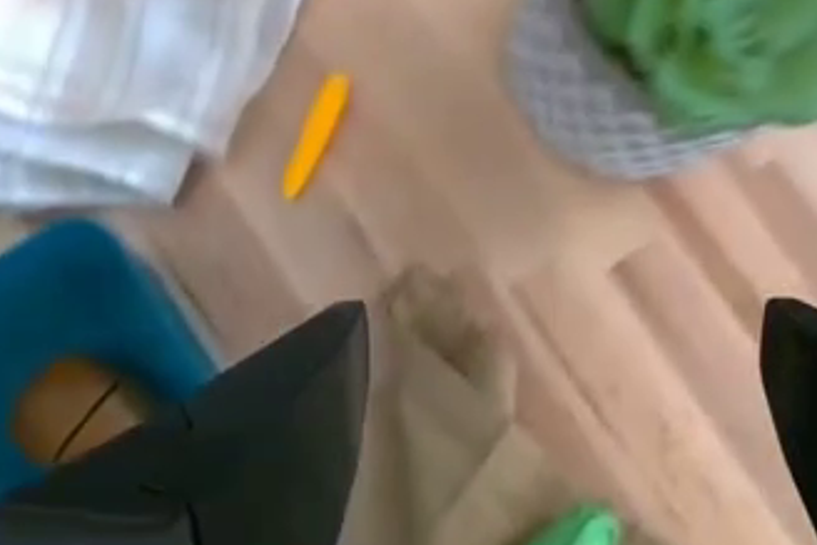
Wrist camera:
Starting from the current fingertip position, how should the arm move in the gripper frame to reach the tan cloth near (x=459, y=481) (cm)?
Travel 2.9 cm to the left, 20.1 cm down and 20.9 cm forward.
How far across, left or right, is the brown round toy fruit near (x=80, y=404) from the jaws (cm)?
About 18.4 cm to the left.
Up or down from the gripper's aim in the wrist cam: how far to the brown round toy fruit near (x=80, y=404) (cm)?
Move 14.1 cm down.
